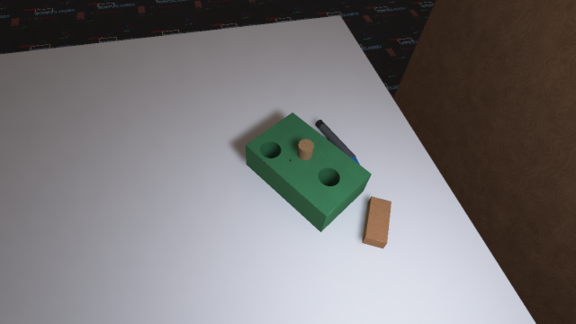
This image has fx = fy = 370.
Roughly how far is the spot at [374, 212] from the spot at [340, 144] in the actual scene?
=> 0.167 m
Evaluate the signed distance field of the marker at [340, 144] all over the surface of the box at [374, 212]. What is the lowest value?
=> 0.071 m
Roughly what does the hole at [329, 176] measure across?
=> 0.039 m
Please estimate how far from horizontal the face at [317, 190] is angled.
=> 0°
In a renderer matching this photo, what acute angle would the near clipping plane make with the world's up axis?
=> 54°
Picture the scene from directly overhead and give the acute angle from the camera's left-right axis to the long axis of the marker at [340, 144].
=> 55°
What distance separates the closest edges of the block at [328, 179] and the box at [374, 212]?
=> 0.021 m
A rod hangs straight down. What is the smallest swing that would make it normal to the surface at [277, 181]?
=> 90°
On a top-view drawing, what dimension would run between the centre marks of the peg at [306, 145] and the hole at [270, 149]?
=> 0.063 m
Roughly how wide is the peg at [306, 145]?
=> 0.028 m
